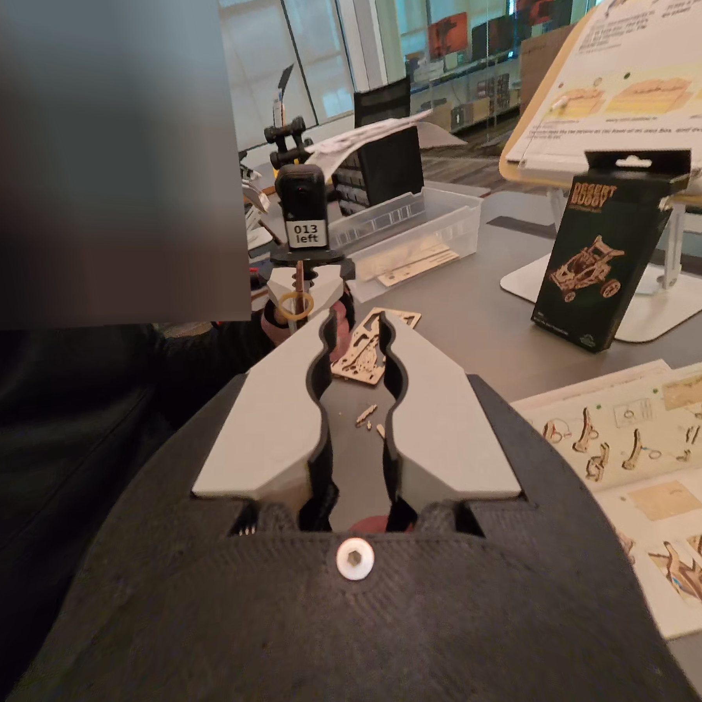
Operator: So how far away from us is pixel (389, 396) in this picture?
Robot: roughly 405 millimeters
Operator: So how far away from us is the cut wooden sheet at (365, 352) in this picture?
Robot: roughly 479 millimeters
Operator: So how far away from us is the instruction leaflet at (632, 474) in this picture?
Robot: roughly 255 millimeters
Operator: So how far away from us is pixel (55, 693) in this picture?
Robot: roughly 41 millimeters
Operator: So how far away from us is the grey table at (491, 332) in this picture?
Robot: roughly 441 millimeters
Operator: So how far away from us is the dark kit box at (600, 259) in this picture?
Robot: roughly 324 millimeters
